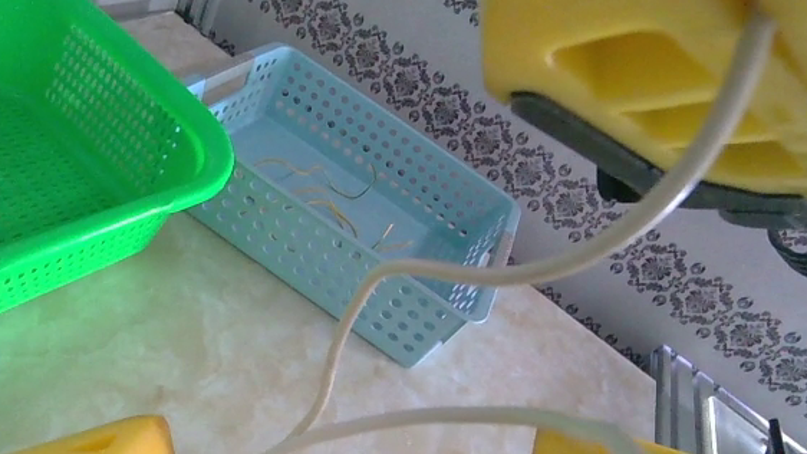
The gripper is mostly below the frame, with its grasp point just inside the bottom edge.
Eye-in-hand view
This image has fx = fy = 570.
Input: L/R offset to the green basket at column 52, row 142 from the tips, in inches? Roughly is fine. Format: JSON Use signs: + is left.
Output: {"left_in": 9}
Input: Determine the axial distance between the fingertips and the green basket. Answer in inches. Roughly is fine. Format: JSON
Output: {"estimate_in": 14}
